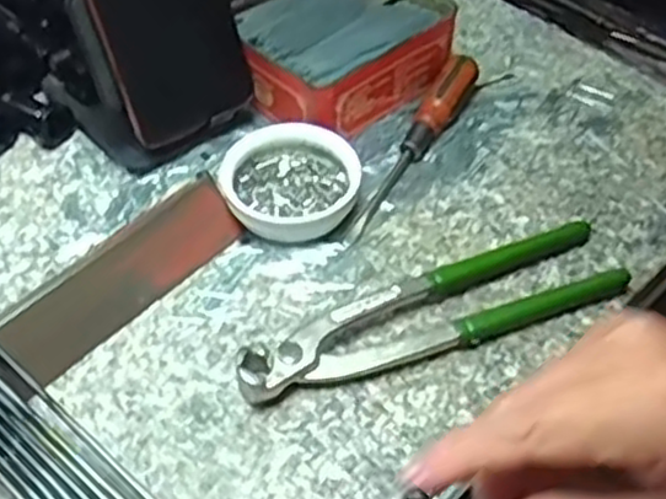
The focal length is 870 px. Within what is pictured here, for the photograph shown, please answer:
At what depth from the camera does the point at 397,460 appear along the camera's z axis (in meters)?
0.382

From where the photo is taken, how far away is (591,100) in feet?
1.815

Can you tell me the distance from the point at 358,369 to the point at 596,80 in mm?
282

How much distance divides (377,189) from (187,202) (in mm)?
109

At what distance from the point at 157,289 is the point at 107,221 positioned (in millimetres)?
58

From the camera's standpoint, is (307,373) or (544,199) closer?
(307,373)

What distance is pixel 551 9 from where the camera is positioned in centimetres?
65.2

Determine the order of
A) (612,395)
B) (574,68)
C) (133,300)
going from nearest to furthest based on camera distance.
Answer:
(612,395)
(133,300)
(574,68)

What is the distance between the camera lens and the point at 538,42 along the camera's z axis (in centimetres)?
59.4

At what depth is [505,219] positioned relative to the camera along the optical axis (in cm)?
48.2

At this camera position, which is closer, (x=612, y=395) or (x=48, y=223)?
(x=612, y=395)

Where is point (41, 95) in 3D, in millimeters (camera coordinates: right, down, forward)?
(-181, -96, 538)

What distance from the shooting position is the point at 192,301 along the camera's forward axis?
1.436ft

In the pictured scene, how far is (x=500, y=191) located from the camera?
49.7 centimetres

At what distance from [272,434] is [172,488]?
0.049 metres

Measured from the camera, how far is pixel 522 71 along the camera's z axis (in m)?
0.570

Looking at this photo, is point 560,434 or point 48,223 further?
point 48,223

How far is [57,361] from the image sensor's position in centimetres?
41.2

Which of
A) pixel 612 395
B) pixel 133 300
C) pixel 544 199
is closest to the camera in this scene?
pixel 612 395

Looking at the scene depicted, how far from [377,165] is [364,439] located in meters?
0.179

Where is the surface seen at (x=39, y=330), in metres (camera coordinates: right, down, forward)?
(-0.139, 0.038, 0.411)

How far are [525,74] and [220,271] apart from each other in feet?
0.827

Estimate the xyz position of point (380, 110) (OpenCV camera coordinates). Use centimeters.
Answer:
(2.9, -8.6, 53.7)
